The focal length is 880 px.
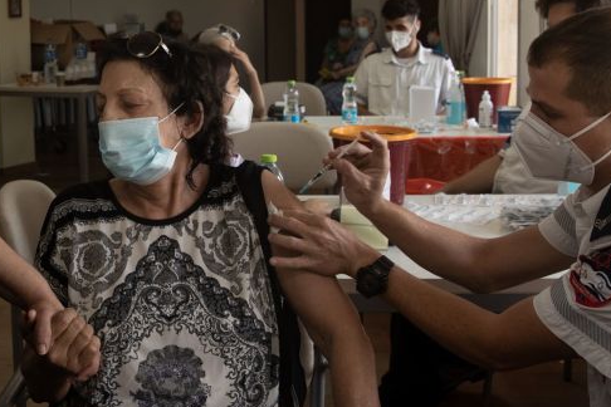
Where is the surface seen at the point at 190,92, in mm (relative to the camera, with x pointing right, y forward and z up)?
(-220, 1665, 213)

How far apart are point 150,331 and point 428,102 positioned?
3160 mm

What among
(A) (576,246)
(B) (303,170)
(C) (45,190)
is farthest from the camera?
(B) (303,170)

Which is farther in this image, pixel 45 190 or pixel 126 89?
pixel 45 190

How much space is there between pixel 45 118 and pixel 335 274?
8.47 metres

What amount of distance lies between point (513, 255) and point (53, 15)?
32.2 ft

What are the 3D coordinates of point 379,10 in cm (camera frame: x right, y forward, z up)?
(89, 1084, 236)

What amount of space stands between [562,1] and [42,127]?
7.54 meters

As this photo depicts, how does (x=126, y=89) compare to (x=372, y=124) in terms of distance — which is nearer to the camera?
(x=126, y=89)

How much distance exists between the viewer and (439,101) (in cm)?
502

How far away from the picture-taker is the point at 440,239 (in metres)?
1.86

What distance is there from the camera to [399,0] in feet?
16.8

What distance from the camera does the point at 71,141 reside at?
9412mm

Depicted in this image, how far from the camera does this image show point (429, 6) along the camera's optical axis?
11172 mm

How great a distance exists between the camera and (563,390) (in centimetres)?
325

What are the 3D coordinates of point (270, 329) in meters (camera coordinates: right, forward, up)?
(-0.06, 1.50, -0.21)

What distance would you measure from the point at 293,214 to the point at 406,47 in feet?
12.5

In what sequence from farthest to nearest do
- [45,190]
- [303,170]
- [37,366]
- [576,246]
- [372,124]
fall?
[372,124]
[303,170]
[45,190]
[576,246]
[37,366]

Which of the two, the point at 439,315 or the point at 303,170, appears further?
the point at 303,170

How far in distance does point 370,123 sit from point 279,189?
260cm

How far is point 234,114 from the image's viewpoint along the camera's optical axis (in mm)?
3584

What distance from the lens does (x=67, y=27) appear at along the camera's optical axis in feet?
33.1

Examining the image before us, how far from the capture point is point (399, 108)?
518cm
